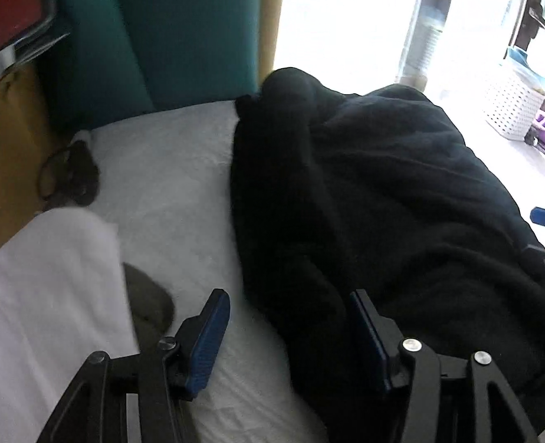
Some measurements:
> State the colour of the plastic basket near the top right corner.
The basket is white.
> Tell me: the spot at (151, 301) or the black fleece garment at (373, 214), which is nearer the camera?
The spot at (151, 301)
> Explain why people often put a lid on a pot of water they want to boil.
The lid traps heat, so the water boils sooner.
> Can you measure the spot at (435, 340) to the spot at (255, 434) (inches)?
4.5 in
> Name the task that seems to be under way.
Handling or folding clothes
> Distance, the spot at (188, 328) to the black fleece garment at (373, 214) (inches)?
5.0 in
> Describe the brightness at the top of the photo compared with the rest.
The top right is washed out by bright light, while the rest is much dimmer.
